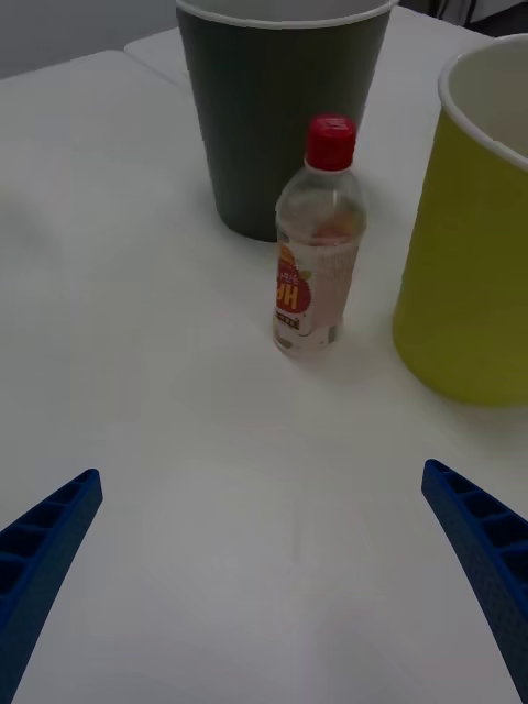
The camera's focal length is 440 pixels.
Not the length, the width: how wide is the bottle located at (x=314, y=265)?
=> 5.9 cm
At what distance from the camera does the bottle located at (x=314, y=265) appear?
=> 31.8 cm
